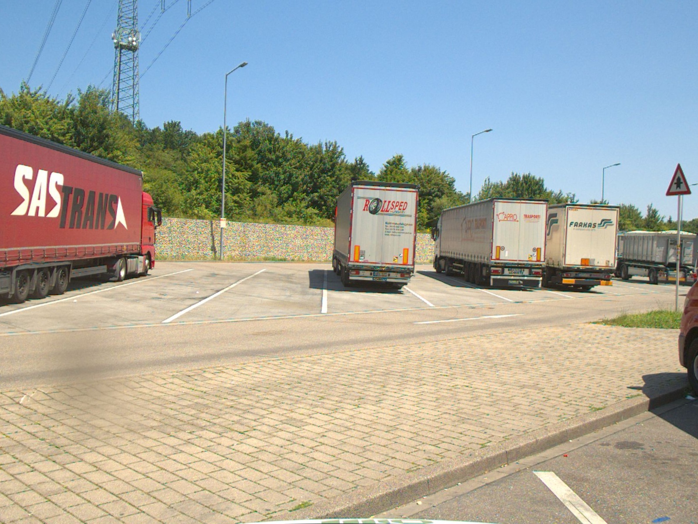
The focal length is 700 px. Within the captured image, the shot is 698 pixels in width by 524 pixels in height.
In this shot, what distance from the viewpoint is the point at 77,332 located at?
13373mm

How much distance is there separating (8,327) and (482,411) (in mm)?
10457

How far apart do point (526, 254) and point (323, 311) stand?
1570 cm

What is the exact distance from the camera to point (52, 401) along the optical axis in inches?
254

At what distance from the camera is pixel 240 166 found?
54.6 metres

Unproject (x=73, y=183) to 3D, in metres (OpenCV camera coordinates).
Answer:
(-8.03, -2.18, 20.38)

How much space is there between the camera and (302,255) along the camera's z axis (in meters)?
53.9

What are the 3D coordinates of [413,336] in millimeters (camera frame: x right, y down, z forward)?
(1203, 1324, 13193)

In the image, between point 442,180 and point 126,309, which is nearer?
point 126,309

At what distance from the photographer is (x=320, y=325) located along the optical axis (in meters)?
15.4

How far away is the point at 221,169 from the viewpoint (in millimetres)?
51333

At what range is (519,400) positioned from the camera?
7.18 meters

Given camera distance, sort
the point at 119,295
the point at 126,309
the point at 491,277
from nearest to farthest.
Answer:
the point at 126,309 < the point at 119,295 < the point at 491,277

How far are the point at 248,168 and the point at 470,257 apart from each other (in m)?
25.0

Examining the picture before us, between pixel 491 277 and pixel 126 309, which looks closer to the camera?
pixel 126 309

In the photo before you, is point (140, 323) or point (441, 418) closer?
point (441, 418)

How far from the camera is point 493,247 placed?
113 feet

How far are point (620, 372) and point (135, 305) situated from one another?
13.1 m

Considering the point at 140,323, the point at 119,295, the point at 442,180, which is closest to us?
the point at 140,323

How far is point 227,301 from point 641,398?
1489 centimetres

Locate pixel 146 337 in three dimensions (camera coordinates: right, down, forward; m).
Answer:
(-3.61, 1.28, 12.54)

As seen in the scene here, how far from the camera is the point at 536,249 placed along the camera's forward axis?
1272 inches

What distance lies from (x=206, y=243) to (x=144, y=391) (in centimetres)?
4145
